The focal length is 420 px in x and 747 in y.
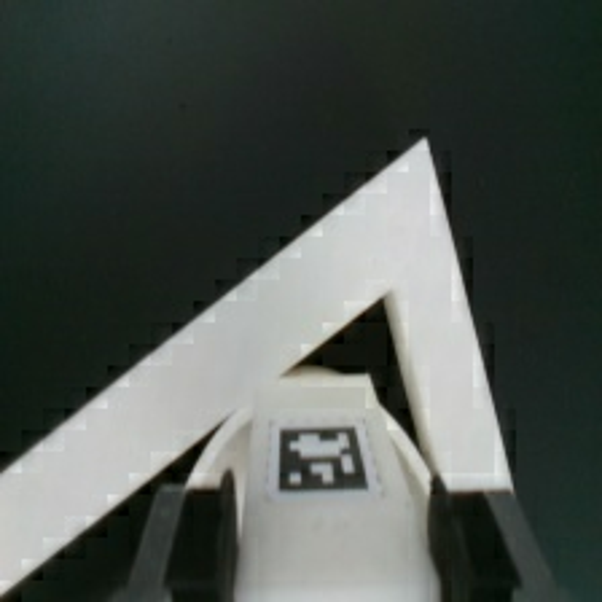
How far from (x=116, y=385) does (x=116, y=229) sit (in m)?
0.044

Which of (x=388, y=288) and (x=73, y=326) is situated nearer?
(x=388, y=288)

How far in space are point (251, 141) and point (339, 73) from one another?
0.122 feet

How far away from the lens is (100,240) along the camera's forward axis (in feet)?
0.545

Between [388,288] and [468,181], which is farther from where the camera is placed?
[468,181]

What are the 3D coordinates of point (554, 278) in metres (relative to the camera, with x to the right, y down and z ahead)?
(0.096, -0.004, 0.164)

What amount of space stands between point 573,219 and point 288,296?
0.113 metres

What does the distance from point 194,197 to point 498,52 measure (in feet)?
0.395

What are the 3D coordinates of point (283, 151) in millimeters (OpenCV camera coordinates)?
(-8, -31, 164)

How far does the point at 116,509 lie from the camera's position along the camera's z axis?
168 mm

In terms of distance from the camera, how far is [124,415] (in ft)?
0.449

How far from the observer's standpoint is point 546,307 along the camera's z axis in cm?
16.4

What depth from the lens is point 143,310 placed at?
166mm

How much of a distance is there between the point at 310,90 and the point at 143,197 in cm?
6.9

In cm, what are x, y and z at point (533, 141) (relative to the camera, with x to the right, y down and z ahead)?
(8.7, -3.3, 16.3)

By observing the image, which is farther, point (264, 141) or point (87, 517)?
point (264, 141)

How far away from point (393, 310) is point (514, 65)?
7.6cm

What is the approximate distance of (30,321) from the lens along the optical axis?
0.549ft

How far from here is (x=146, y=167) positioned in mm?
165

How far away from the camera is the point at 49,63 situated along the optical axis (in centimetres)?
16.5

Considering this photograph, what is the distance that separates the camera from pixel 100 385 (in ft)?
0.550
